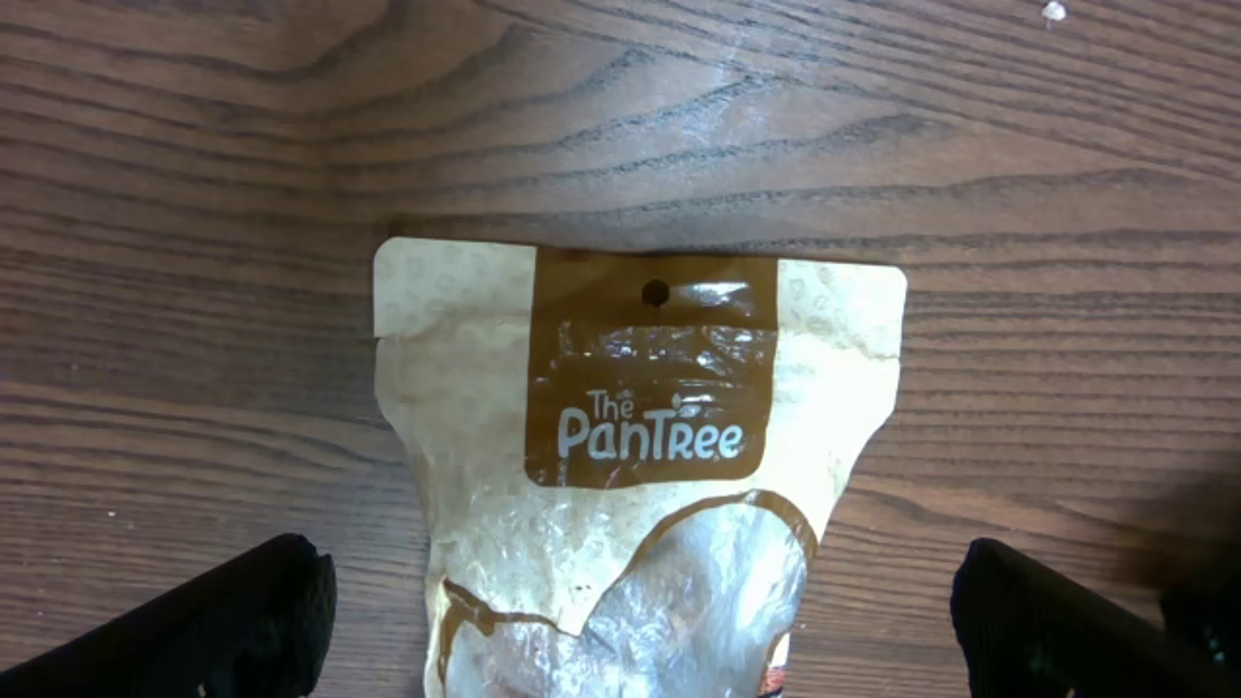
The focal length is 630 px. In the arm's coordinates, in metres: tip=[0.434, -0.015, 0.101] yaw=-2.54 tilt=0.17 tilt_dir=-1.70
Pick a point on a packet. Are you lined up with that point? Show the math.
Packet: at (635, 400)
Spot straight below the gripper: (585, 381)
Error right in the image ~ 0.013 m
Error up in the image ~ -0.005 m
Image right, in the arm's axes = (cos(yaw), sin(yaw)) = (cos(-2.54), sin(-2.54)) = (-0.824, -0.566)
Image up, in the arm's axes = (-sin(yaw), cos(yaw)) = (0.566, -0.824)
Move = error right * image right + error up * image up = 0.013 * (-0.824, -0.566) + (-0.005) * (0.566, -0.824) = (-0.014, -0.003) m
Target = tip + move = (0.434, -0.015) + (-0.014, -0.003) = (0.420, -0.018) m
Distance to move = sqrt((-0.014)**2 + (-0.003)**2) = 0.014 m
Lined up (within 0.02 m)? 0.014 < 0.02, so yes
